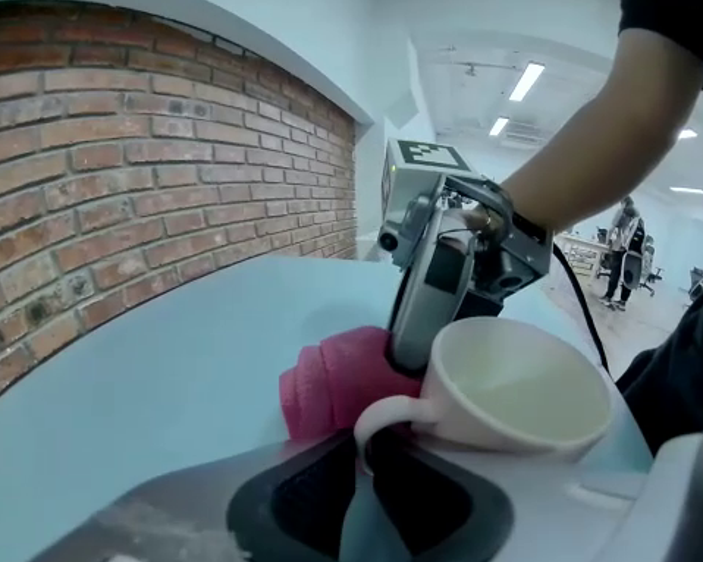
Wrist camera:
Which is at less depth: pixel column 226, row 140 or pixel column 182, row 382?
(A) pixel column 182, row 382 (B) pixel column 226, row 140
(A)
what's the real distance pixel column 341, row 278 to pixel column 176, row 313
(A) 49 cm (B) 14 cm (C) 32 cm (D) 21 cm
(C)
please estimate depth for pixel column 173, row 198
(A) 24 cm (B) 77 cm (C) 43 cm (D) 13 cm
(C)
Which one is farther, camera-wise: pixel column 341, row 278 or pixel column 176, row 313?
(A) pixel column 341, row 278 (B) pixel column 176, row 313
(A)
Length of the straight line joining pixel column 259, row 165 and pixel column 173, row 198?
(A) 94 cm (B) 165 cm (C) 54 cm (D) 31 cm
(D)
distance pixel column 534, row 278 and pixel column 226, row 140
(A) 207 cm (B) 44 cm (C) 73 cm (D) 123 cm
(C)
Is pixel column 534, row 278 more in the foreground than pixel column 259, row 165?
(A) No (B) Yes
(B)
